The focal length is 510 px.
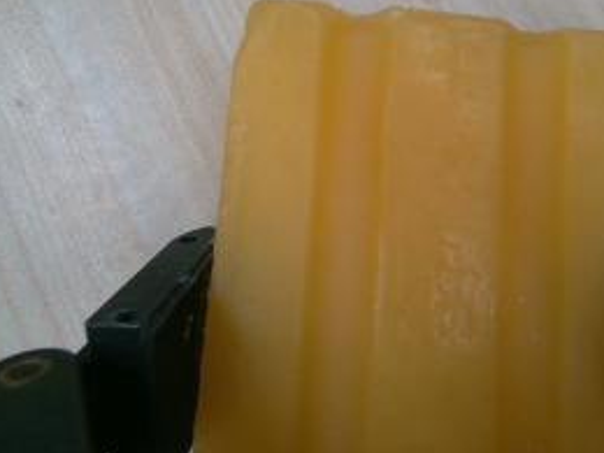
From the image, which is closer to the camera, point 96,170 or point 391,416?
point 391,416

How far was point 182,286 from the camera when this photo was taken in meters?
0.08

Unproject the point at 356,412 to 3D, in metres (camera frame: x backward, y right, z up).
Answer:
(-0.069, 0.008, -0.025)

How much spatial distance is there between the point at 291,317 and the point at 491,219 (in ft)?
0.10

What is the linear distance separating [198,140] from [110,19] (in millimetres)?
34

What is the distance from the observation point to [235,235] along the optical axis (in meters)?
0.07

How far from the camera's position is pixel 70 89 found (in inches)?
4.62

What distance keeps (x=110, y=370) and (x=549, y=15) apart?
0.12 meters

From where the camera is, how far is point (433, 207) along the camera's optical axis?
71mm

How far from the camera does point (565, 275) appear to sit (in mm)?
69

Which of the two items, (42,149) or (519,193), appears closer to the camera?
(519,193)

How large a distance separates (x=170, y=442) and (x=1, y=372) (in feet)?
0.08

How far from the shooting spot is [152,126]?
0.379 feet

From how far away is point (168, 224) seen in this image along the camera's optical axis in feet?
0.37

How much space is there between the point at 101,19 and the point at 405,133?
0.08m

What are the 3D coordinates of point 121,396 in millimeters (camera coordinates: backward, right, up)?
(-69, -23, -22)

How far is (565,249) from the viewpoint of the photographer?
6.9cm

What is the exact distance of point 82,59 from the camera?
0.12 m

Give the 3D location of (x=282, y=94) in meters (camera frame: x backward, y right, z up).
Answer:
(-0.086, -0.003, 0.023)

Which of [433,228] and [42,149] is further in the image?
[42,149]
